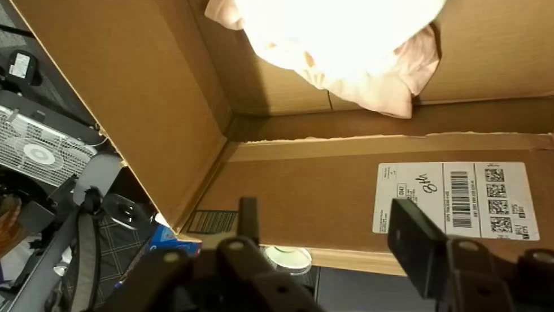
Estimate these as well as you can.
camera to the spot at (224, 263) distance pls
Roughly is fine. Use a full sentence.
Answer:
The distance between the lens and the spot at (224, 263) is 5 inches.
How far does the camera sit from the peach shirt @ (393, 93)? Roughly is fine. Use a full sentence.
Answer:
Along the camera's viewing axis, the peach shirt @ (393, 93) is 22 inches out.
What's the camera's distance to the spot at (62, 258)? Roughly is fine. Use a full sentence.
Answer:
The spot at (62, 258) is at a depth of 55 inches.
Along the viewing direction, how far away is the spot at (382, 92)? Roughly is fine. Use a full sentence.
Answer:
Measured from the camera, the spot at (382, 92) is 23 inches away.
Looking at this photo, what's the depth of the spot at (40, 131)? Roughly is fine. Use a full sentence.
Answer:
From the lens, the spot at (40, 131) is about 75 inches away.
Q: distance between the peach shirt @ (393, 93) and the spot at (40, 131)? Roughly is fine. Use a full sentence.
Answer:
The direct distance between the peach shirt @ (393, 93) and the spot at (40, 131) works out to 73 inches.
The spot at (484, 221) and the spot at (209, 193): which of them is farther from the lens? Use a full sentence.
Answer:
Comparing the spot at (484, 221) with the spot at (209, 193), the object at greater depth is the spot at (209, 193).
How much is the distance from the spot at (382, 92) to the spot at (224, 263)? Roughly is fine. Use a full sentence.
Answer:
The 3D distance between the spot at (382, 92) and the spot at (224, 263) comes to 20 inches.
